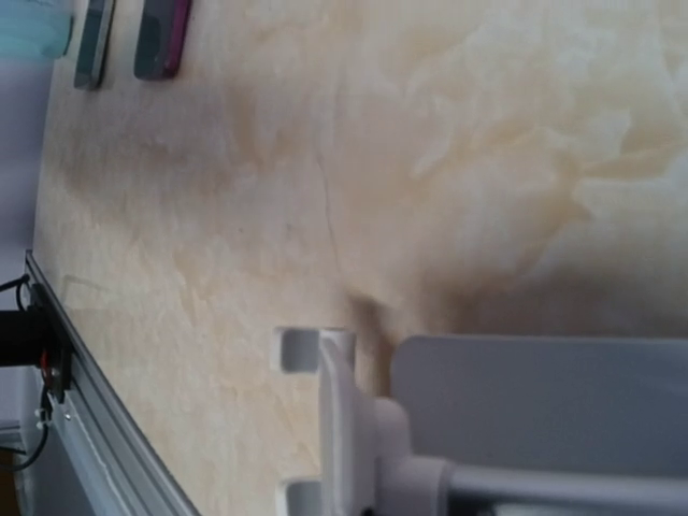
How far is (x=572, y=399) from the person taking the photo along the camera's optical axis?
0.119 meters

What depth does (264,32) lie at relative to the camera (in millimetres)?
241

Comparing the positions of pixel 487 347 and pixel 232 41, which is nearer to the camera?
pixel 487 347

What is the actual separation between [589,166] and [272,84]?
0.152m

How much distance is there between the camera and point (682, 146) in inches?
4.29

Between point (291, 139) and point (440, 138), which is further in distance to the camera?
point (291, 139)

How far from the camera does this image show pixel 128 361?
37.0 centimetres

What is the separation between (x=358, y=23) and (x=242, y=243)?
0.112 metres

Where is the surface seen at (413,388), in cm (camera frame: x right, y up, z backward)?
(2.1, -3.7, -15.3)

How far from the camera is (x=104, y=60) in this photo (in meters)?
0.449

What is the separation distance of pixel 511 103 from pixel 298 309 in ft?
0.377

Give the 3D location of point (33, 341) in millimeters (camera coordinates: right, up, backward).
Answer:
(-326, -89, -538)

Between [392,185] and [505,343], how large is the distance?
0.069 meters

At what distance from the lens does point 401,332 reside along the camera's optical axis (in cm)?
17.4

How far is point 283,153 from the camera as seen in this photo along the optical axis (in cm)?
22.7

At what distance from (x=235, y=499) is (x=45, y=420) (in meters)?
0.446

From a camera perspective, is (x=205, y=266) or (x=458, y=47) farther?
(x=205, y=266)

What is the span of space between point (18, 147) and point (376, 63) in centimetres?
68.5

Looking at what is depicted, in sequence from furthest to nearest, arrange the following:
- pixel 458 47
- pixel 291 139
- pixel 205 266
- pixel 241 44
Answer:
1. pixel 205 266
2. pixel 241 44
3. pixel 291 139
4. pixel 458 47

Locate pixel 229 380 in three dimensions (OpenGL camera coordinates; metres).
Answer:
(-0.052, -0.058, -0.257)

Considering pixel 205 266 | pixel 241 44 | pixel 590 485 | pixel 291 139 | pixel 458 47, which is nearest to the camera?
pixel 590 485

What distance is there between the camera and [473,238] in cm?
15.3

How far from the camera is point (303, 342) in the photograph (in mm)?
168
